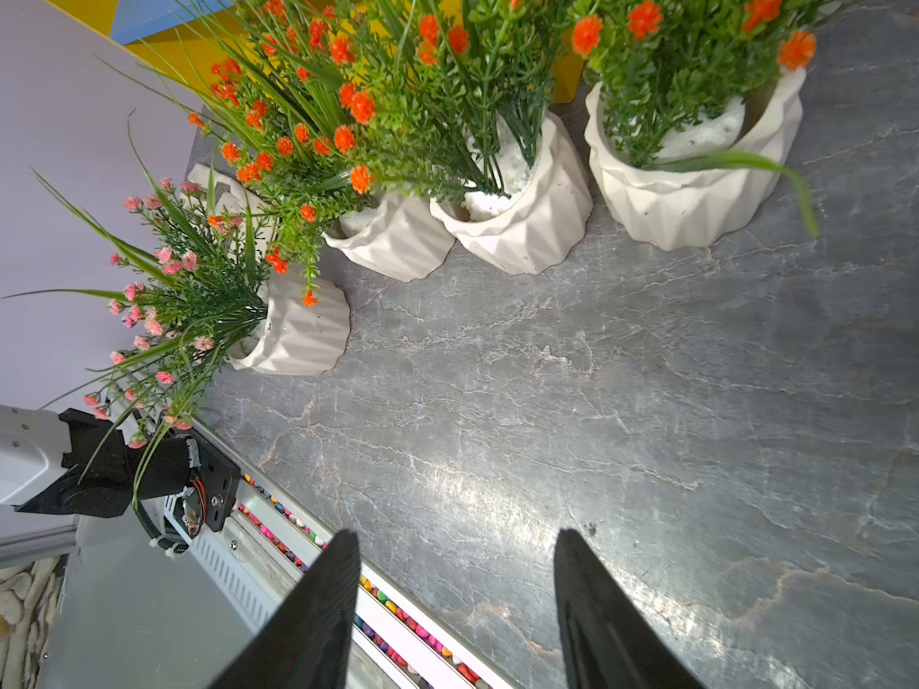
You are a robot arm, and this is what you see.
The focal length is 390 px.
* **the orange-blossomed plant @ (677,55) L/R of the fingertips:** right
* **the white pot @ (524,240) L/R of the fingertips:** right
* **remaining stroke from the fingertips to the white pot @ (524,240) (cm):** 16
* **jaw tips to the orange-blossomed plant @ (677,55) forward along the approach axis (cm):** 10
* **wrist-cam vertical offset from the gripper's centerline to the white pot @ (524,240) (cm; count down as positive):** -3
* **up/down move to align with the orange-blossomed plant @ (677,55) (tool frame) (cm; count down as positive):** -11
